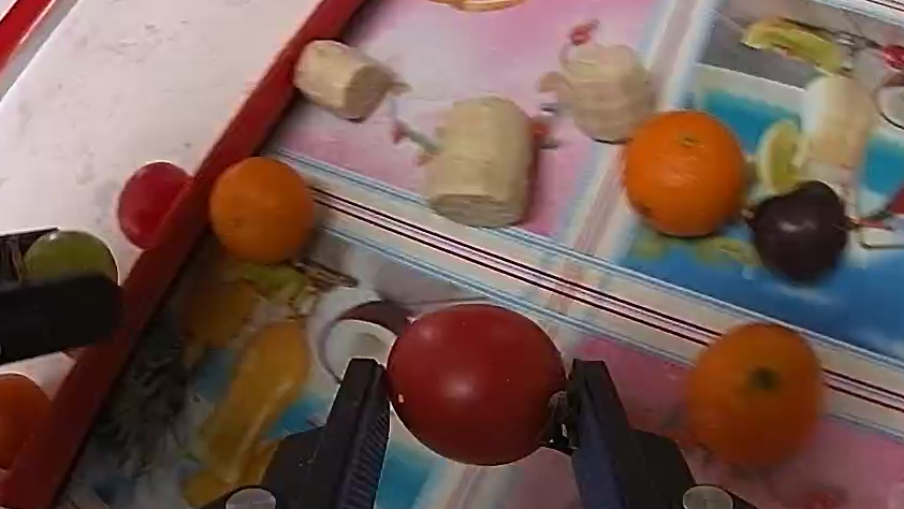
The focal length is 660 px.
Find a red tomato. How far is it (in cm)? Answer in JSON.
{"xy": [476, 378], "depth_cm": 10.8}
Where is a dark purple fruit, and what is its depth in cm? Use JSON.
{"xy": [798, 228], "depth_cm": 16.1}
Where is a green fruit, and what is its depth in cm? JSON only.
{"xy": [64, 251], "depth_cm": 14.5}
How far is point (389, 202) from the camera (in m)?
0.222
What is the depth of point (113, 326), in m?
0.146
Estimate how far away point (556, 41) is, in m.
0.238
